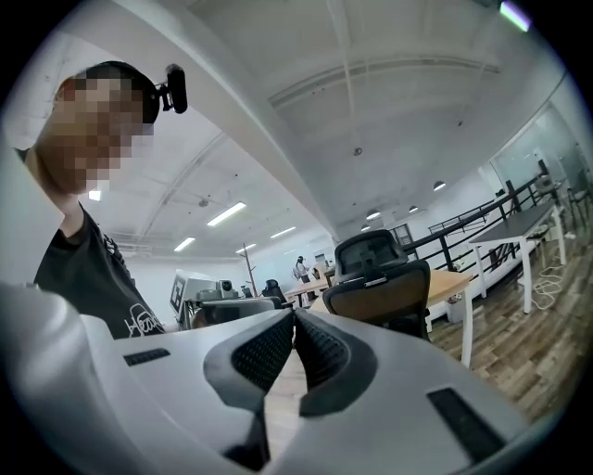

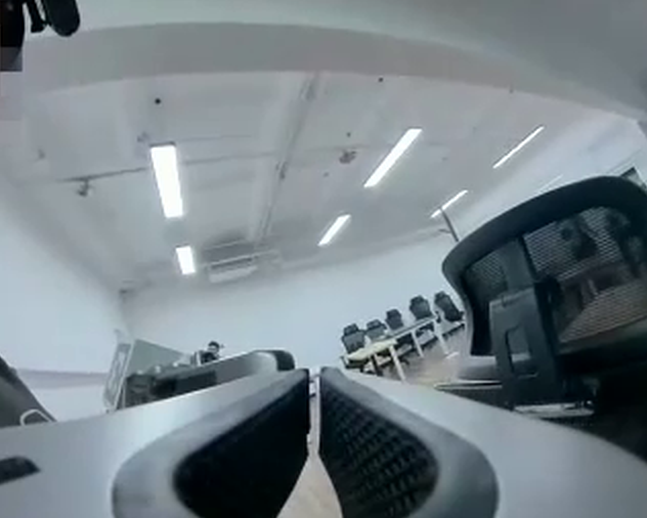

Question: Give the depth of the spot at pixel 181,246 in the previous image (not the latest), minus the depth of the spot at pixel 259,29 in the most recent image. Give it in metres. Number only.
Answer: 2.73

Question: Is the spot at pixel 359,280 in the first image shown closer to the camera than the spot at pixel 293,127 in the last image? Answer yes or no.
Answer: Yes

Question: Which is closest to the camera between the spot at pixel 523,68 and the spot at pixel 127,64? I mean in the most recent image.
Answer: spot at pixel 127,64

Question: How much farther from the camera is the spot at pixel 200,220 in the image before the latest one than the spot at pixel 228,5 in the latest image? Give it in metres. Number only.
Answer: 3.11

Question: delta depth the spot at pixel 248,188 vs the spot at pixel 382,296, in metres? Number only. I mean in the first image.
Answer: 3.02

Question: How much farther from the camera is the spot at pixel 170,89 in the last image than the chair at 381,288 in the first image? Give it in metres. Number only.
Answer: 1.64

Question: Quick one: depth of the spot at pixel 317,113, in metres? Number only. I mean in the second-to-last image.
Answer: 1.91

